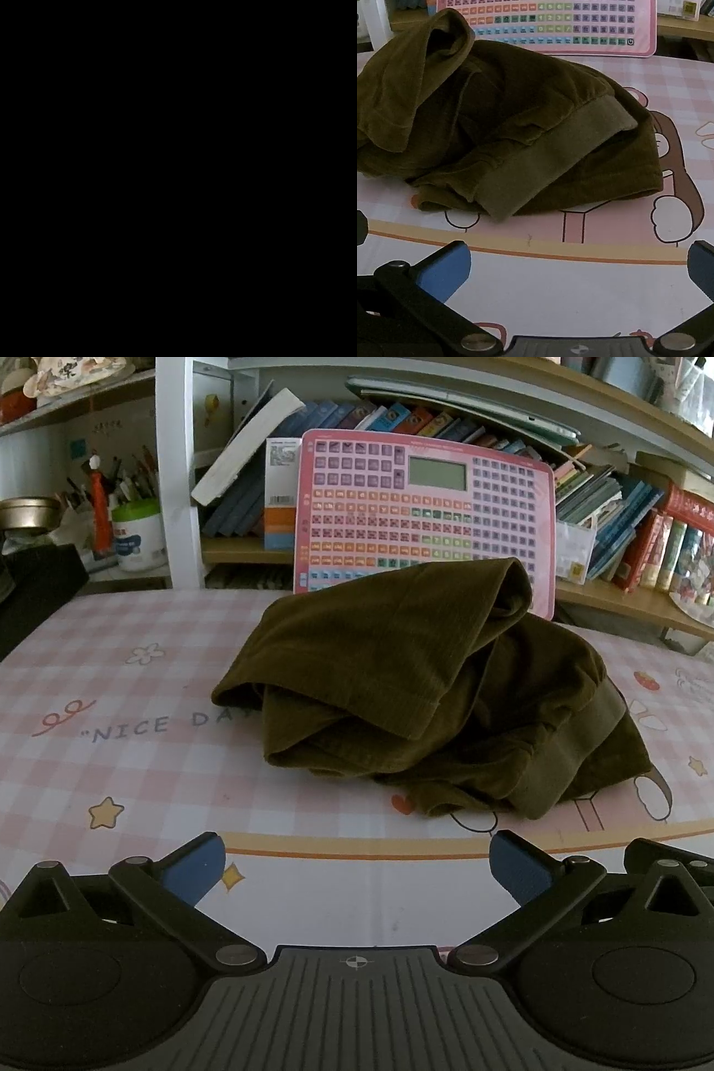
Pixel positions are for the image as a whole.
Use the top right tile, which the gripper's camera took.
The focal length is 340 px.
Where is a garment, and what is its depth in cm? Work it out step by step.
Position in the image: (498, 124)
Edge pixels: (472, 211), (539, 54)
Size in pixels = √((539 − 472)² + (211 − 54)²) = 171 px
Physical size ≈ 12.8 cm
Distance from the camera = focal length × physical size / size in pixels = 340 × 12.8 / 171 = 25.5 cm
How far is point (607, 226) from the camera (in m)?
0.243
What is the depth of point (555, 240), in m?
0.233
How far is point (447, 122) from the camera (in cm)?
24.2
